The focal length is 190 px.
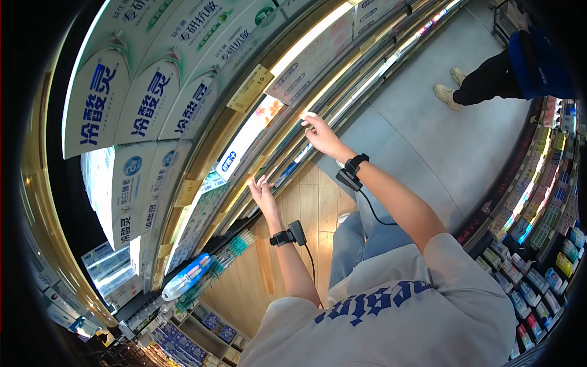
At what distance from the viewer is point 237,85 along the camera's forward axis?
0.186 meters

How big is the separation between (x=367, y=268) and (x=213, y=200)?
456 millimetres

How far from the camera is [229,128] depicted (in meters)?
0.237

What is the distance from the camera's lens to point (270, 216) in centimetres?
51.0

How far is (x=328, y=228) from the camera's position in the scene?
146.3 centimetres

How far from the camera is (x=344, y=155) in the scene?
1.423 ft

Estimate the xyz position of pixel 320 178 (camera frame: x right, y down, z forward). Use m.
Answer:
(0.100, -0.070, 1.379)

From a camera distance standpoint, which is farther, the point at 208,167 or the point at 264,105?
the point at 264,105

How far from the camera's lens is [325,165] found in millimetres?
1333

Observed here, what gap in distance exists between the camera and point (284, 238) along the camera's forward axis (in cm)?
49.1

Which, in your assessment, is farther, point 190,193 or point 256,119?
point 256,119

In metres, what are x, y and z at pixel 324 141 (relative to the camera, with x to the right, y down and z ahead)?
(0.043, -0.113, 0.446)

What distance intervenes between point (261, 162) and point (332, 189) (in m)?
0.942

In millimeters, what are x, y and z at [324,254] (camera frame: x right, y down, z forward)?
(153, 568, 1529)

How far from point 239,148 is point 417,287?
453 millimetres

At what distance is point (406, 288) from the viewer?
244mm

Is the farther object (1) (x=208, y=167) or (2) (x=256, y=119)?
(2) (x=256, y=119)

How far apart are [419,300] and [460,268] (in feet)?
0.244

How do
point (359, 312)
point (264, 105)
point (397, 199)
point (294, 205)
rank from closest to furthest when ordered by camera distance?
1. point (359, 312)
2. point (397, 199)
3. point (264, 105)
4. point (294, 205)

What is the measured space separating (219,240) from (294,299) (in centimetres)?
62.4

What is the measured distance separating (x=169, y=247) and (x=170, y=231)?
0.230 feet

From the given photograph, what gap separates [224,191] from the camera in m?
0.477

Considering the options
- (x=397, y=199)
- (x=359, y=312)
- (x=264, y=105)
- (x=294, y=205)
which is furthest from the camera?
(x=294, y=205)
